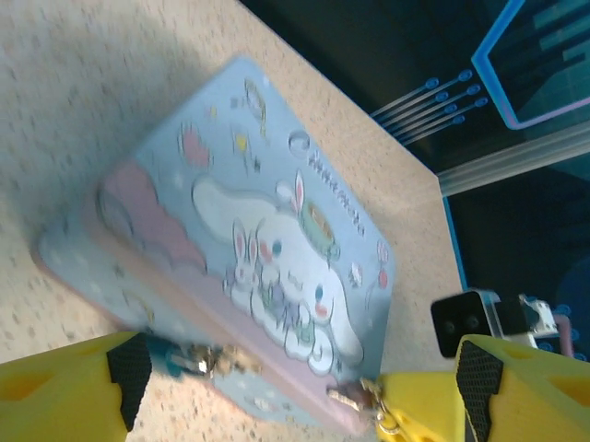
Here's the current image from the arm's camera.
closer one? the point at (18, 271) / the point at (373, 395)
point at (18, 271)
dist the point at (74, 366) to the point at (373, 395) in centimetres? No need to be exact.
15
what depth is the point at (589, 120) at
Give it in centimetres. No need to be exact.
58
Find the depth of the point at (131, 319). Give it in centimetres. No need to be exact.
16
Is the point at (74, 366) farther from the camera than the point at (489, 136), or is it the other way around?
point at (489, 136)
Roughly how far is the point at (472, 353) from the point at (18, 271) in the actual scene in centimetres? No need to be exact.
17
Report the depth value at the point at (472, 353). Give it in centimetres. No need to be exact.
9
